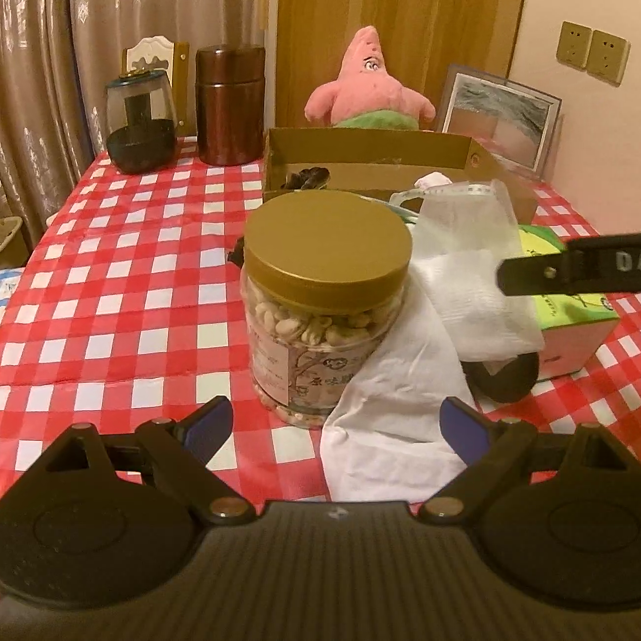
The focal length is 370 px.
> In this image, which is closer: the jar at (323, 279) or the cardboard box at (377, 163)?
the jar
> Could you tell me whether the jar at (323, 279) would fit into a gap 2 inches wide? Write 1 for yes and 0 for no.
0
> Work out how long the jar at (323, 279) is.
6.3 inches
